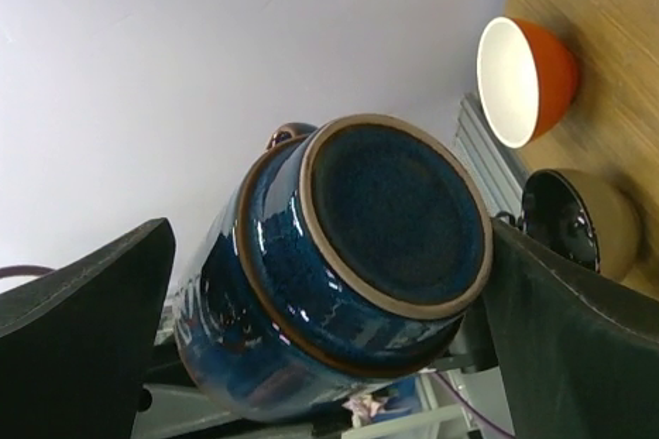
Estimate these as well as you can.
Q: If the cup near [541, 62] slid into the blue mug near [336, 273], which way would the blue mug near [336, 273] get knocked from the camera's view, left or right?
A: left
Q: If a divider were set up midway between the blue mug near [336, 273] and the cup near [541, 62], which compartment would the blue mug near [336, 273] end up in, from the camera's view: left or right?
A: left
Q: Should the photographer's focus distance for the blue mug near [336, 273] be set farther or nearer compared with that for the cup near [541, 62]?
A: nearer
